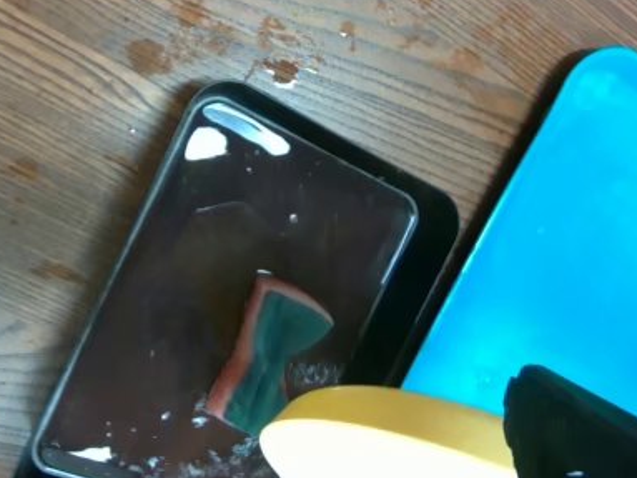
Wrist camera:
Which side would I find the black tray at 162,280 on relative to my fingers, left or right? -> Left
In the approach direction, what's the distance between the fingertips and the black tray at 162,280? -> 20.6 centimeters
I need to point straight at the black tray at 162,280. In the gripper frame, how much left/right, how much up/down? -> Left by 5.1 centimeters / down by 12.0 centimeters
